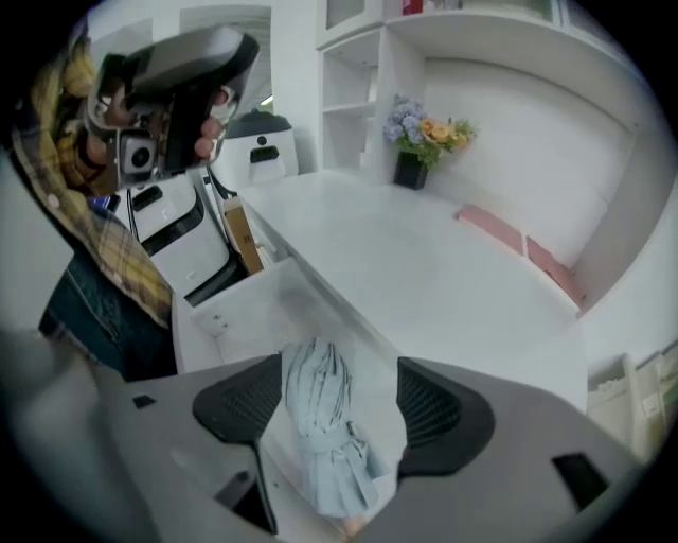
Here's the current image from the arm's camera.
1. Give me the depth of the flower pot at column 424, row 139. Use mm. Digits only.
311
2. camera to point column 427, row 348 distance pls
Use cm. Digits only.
14.3
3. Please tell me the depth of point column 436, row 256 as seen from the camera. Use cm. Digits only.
24.6
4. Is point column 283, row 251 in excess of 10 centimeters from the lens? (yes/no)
yes
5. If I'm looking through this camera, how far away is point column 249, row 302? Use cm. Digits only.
27.0
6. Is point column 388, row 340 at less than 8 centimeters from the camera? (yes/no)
no
